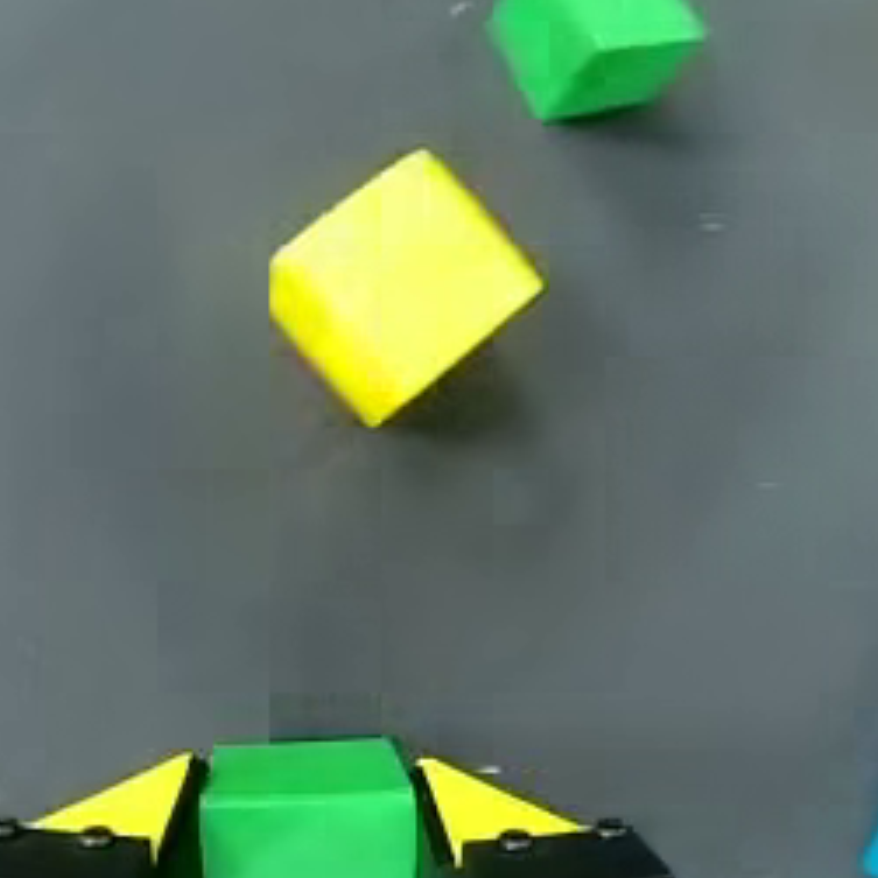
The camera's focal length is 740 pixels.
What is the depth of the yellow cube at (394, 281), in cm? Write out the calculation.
True size ≈ 2.9 cm
Endpoints: (334, 209), (457, 357)
Size in the image = sqrt((457 - 334)^2 + (357 - 209)^2) = 192 px
Depth = focal length * true size / size in the image = 740 * 2.9 / 192 = 11.2 cm
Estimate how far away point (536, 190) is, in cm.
13.9
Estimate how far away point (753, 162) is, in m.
0.144
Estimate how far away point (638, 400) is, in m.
0.140
